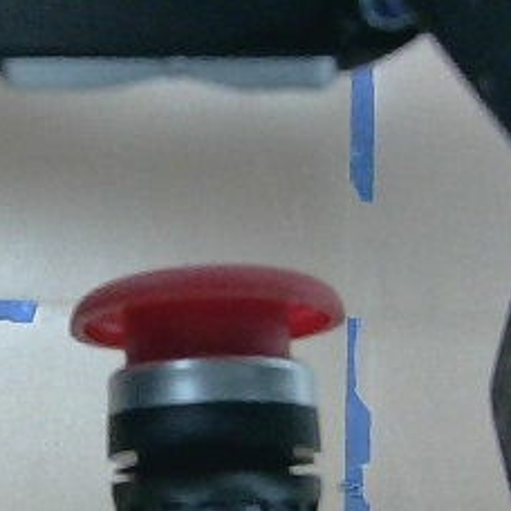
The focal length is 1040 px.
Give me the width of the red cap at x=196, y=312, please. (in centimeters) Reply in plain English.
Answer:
The estimated width of the red cap at x=196, y=312 is 1.2 centimeters.
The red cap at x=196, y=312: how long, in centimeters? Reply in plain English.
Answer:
The actual length of the red cap at x=196, y=312 is close to 3.8 centimeters.
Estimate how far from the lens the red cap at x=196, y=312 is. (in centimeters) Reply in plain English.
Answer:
The red cap at x=196, y=312 has a depth from the camera of 13.8 centimeters.
